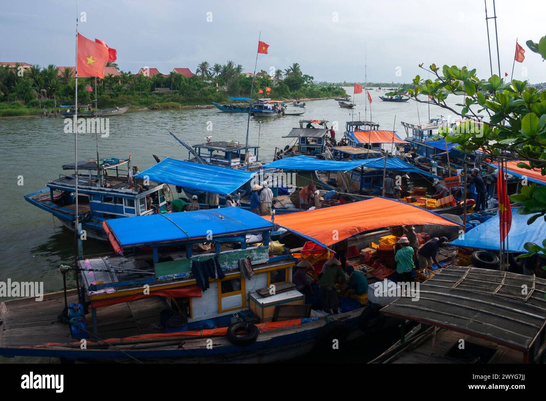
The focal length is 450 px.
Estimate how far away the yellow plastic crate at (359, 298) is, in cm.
839.8
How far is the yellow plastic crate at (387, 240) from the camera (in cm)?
971.9
